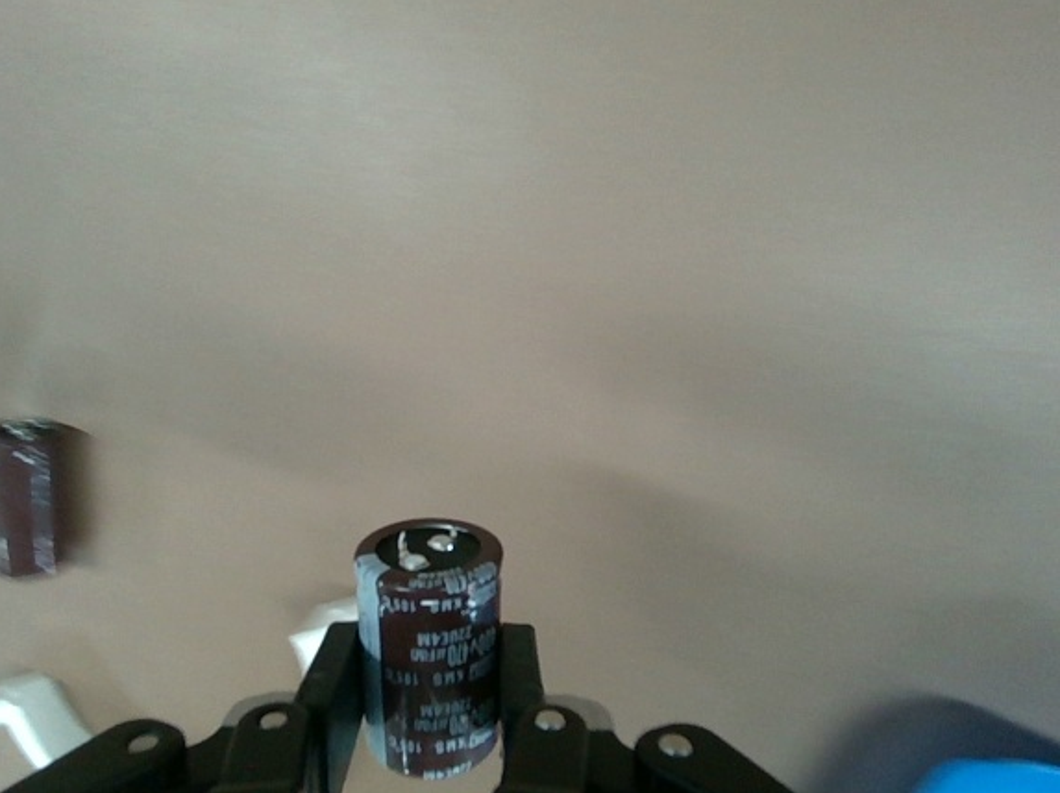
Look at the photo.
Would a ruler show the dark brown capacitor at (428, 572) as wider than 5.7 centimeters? No.
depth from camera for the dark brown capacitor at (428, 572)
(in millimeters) 148 millimeters or so.
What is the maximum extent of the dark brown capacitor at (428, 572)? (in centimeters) Around 5.5 centimeters long.
